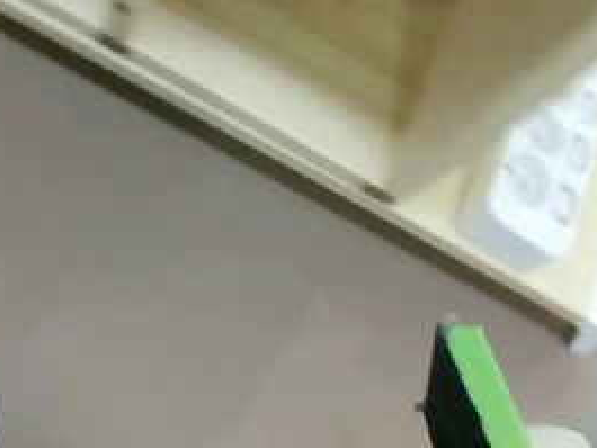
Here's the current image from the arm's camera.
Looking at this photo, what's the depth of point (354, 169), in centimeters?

51.0

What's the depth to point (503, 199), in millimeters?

517

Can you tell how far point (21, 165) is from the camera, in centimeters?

50.2

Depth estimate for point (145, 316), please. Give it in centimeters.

50.6

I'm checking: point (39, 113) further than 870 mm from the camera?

no

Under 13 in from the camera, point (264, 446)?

no

